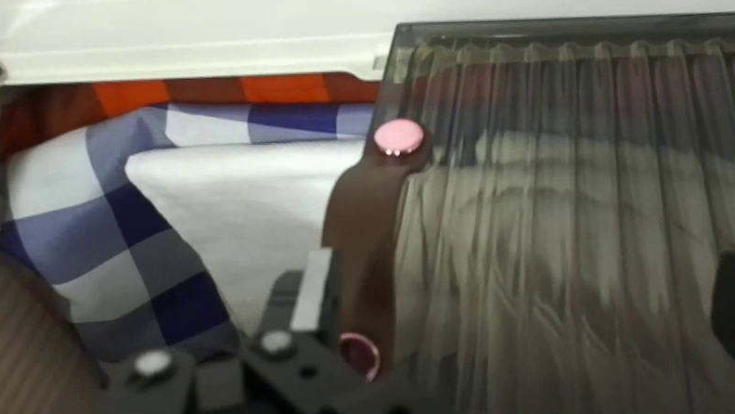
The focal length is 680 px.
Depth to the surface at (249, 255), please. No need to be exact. 15 inches
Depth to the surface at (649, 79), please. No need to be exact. 9 inches
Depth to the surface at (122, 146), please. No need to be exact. 13 inches
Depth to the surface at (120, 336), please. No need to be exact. 16 inches
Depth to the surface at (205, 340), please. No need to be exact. 17 inches
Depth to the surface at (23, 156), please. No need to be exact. 14 inches
